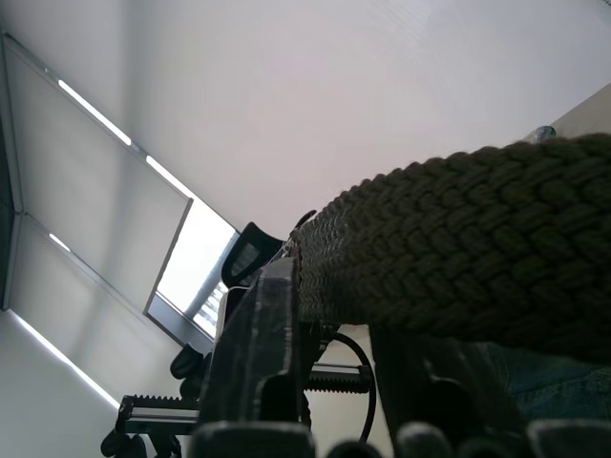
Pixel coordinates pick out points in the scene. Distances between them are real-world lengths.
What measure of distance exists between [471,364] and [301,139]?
1194 millimetres

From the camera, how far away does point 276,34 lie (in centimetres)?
103.7

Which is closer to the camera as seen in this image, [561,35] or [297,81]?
[561,35]

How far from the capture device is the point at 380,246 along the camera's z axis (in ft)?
0.230

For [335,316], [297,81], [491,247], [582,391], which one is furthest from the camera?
[297,81]

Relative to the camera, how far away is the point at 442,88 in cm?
87.6

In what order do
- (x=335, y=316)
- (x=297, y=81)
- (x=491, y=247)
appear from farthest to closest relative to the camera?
(x=297, y=81), (x=335, y=316), (x=491, y=247)

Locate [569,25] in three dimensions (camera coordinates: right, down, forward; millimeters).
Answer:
(474, -364, 669)

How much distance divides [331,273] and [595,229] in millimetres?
50

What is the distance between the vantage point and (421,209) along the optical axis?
67 millimetres

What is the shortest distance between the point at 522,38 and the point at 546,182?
33.55 inches

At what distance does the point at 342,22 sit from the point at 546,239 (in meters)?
1.006

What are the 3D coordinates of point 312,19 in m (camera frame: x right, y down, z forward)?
(0.016, -0.532, 0.956)

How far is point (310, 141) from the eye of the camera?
3.961 feet

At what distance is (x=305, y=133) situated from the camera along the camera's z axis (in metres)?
1.197

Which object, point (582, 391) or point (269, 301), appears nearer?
point (269, 301)

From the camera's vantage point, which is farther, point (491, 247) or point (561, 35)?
point (561, 35)

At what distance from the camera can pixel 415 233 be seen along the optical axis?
0.217ft

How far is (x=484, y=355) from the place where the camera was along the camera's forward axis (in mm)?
74

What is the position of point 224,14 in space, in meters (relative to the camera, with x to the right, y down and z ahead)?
(-0.238, -0.619, 1.084)

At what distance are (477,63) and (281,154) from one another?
686 millimetres

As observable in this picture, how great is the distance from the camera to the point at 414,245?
0.066 metres

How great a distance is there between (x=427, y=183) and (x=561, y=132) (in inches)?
24.75
